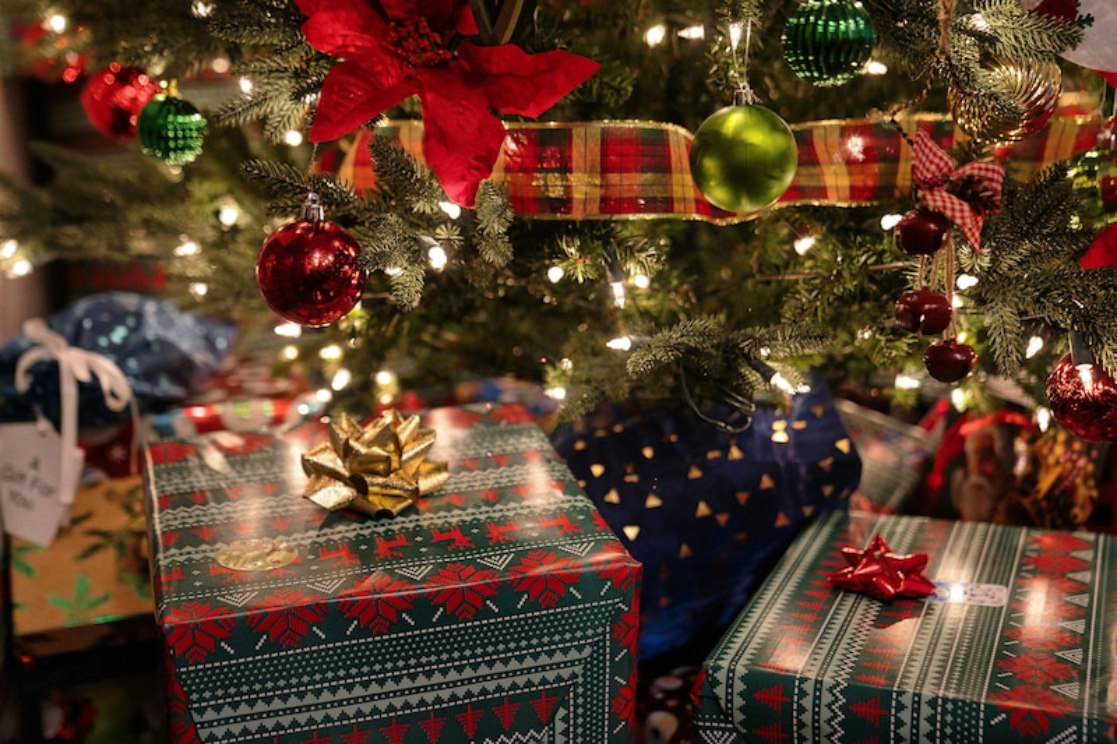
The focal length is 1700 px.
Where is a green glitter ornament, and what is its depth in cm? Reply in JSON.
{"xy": [743, 157], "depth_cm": 102.1}
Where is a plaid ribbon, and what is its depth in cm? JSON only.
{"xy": [670, 183], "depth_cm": 114.9}
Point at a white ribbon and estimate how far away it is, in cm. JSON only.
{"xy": [69, 385], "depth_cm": 138.3}
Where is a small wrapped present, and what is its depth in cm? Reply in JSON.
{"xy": [709, 503], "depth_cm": 124.0}
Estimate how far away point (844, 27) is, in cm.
97.9
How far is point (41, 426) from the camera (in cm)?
136.3
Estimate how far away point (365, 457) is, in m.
1.14
